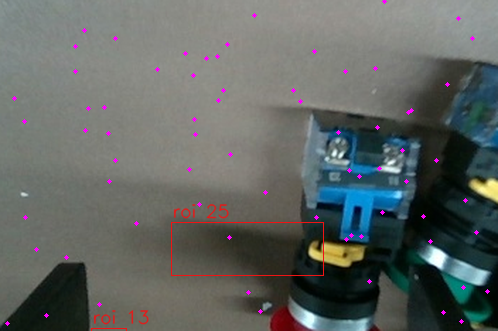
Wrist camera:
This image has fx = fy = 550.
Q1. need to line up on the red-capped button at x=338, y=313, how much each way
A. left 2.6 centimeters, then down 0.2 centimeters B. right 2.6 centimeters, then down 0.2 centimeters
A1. B

